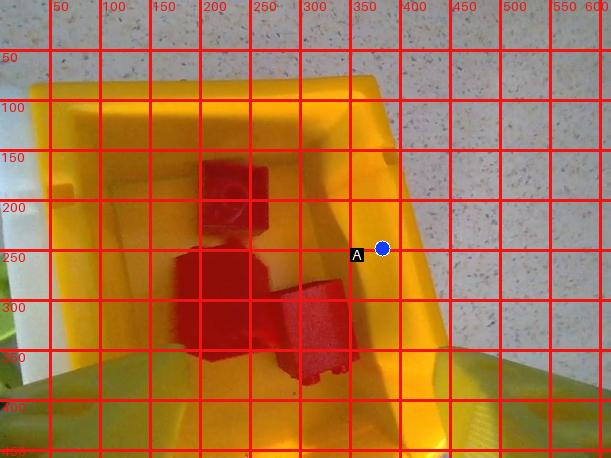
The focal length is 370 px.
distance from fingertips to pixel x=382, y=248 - 7.4 cm.
